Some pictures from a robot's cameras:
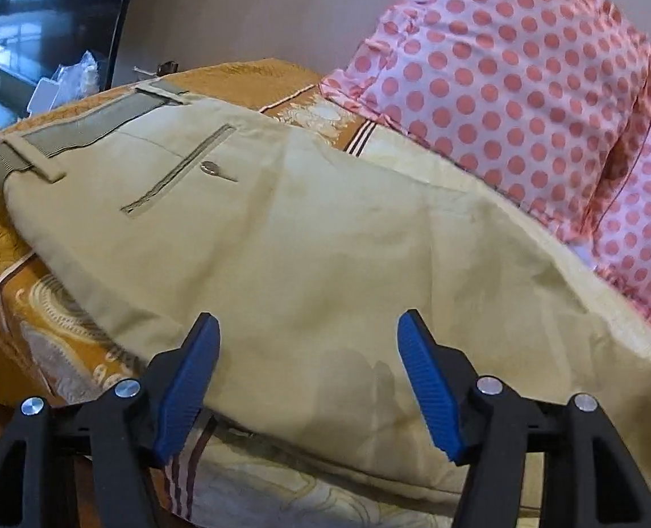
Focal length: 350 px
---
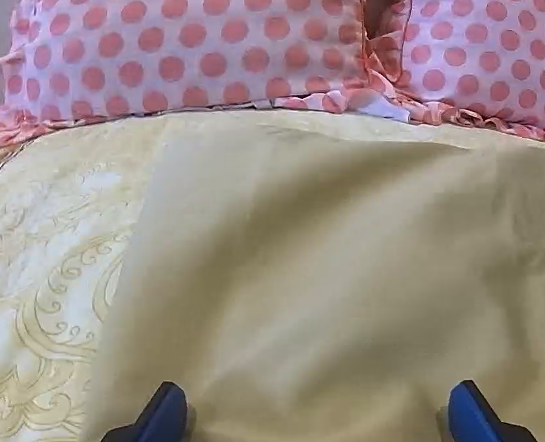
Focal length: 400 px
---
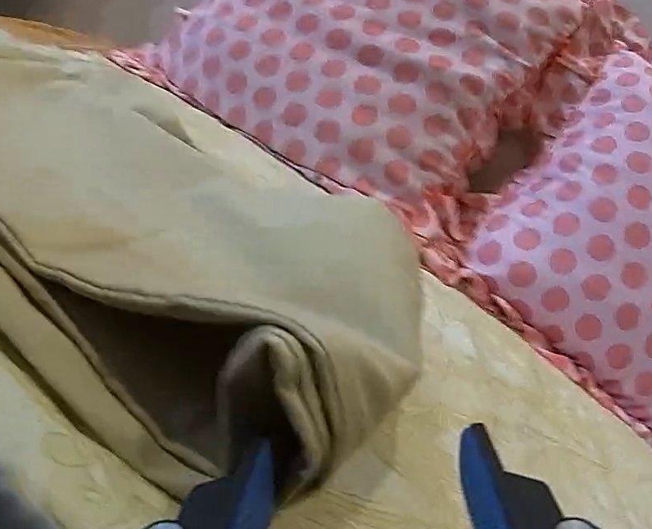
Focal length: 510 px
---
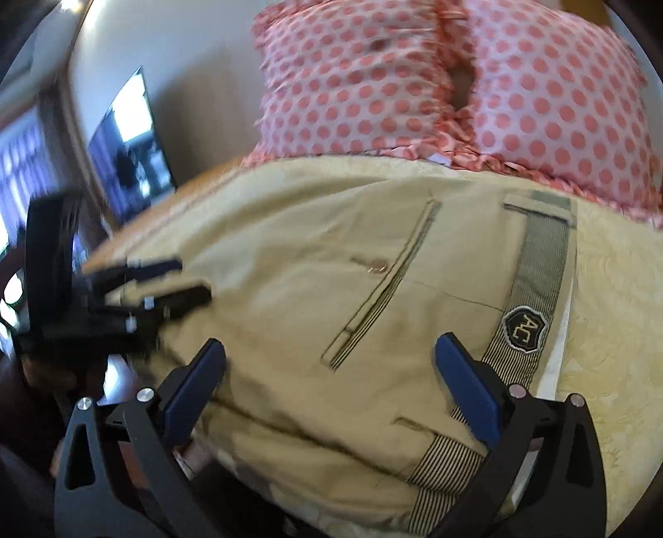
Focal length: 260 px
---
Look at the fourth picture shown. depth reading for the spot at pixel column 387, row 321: 12.6cm
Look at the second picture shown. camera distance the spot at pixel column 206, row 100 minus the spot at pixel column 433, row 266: 27.2cm
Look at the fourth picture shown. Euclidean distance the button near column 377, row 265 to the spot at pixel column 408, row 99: 36.7cm
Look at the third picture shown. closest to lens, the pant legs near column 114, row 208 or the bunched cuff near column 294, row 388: The bunched cuff
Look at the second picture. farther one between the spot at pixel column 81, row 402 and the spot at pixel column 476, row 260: The spot at pixel column 476, row 260
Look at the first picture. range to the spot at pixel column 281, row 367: 12.4cm
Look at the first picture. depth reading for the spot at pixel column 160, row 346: 10.5cm
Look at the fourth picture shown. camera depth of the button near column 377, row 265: 16.0cm
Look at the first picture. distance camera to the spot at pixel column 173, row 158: 18.6cm
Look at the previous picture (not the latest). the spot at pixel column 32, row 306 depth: 12.8cm
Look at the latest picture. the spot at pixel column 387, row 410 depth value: 9.1cm
